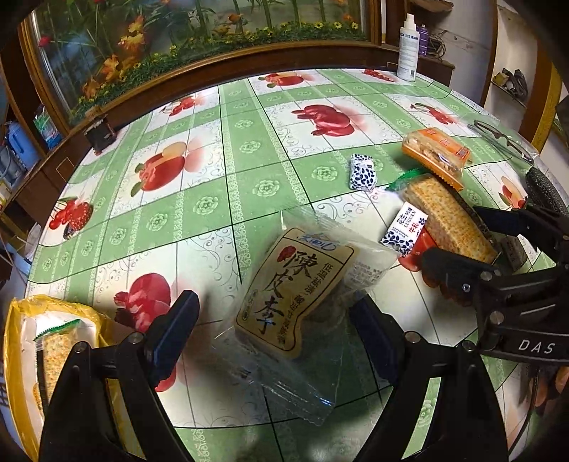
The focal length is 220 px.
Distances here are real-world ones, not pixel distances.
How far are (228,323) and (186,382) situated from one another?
1.88 inches

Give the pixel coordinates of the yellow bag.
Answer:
[22, 337]

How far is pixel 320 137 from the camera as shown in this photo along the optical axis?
213 millimetres

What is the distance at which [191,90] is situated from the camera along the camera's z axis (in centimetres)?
83.1

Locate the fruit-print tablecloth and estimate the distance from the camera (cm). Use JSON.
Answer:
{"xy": [249, 117], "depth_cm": 25.8}

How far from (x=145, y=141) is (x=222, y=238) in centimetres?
24.9

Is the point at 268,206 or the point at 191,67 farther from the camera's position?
the point at 191,67

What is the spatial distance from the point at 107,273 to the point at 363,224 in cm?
21.6

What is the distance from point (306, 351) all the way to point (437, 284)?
95 mm

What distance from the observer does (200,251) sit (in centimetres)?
15.2

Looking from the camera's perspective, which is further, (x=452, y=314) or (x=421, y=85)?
(x=421, y=85)

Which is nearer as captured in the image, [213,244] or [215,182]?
[213,244]

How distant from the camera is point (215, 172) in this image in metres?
0.199

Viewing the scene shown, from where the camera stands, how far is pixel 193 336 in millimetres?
119

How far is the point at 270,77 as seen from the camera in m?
0.345

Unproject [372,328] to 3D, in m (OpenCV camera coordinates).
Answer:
(0.043, 0.041, 0.082)

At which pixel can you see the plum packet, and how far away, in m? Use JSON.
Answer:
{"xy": [285, 301], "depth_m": 0.093}

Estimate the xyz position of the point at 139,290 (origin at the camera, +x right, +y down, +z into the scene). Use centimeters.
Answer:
(-10.1, 4.4, 14.0)

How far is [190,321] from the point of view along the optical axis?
98mm

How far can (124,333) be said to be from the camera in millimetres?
107
